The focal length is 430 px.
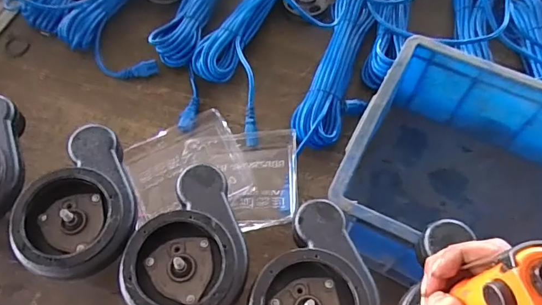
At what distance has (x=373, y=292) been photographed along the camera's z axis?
16.12 inches

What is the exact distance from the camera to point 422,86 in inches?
27.03

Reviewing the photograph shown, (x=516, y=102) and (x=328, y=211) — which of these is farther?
(x=516, y=102)

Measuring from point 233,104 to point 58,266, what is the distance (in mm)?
416

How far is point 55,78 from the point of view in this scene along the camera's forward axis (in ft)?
2.56

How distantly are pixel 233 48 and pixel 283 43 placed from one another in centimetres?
13.6

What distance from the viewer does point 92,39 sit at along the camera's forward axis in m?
0.79

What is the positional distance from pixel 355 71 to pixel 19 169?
0.55m

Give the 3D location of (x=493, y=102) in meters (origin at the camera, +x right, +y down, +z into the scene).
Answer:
(0.324, -0.072, 0.648)

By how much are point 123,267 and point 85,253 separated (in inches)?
1.68

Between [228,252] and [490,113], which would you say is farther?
[490,113]

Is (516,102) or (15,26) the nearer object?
(516,102)

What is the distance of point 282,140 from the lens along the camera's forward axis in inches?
27.80

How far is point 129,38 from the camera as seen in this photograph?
2.705ft

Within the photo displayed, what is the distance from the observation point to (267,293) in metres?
0.42

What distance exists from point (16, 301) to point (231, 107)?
43.2cm

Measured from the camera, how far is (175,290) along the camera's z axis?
1.388 ft

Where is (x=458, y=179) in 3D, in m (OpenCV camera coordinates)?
(0.293, 0.043, 0.688)

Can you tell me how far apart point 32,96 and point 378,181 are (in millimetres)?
604

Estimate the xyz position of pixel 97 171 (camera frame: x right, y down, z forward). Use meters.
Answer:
(-0.189, 0.021, 0.465)

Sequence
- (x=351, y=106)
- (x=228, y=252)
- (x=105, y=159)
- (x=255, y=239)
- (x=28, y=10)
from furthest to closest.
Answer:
(x=28, y=10) > (x=351, y=106) > (x=255, y=239) > (x=105, y=159) > (x=228, y=252)

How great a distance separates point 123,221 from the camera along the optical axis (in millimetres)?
446

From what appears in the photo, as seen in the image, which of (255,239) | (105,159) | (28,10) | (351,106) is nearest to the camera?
(105,159)
